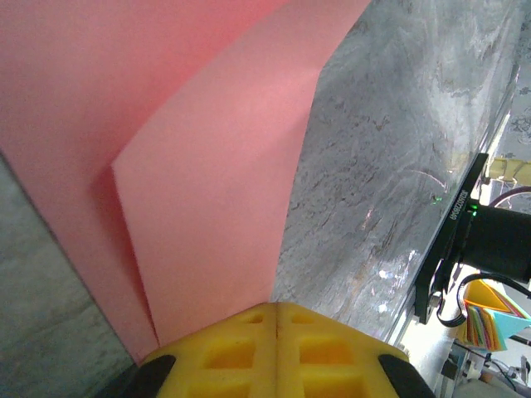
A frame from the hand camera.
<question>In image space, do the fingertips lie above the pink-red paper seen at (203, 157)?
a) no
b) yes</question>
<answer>a) no</answer>
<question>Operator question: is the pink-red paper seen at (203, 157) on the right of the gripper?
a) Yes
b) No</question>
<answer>b) No</answer>
